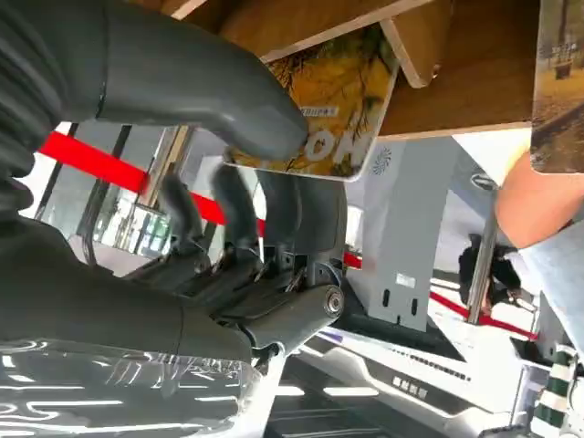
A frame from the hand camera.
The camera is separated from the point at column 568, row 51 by 0.08 m.
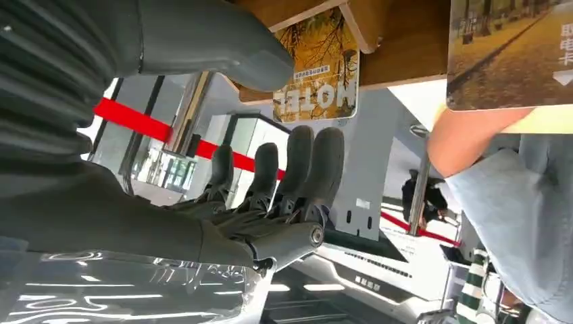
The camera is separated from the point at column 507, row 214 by 0.46 m.
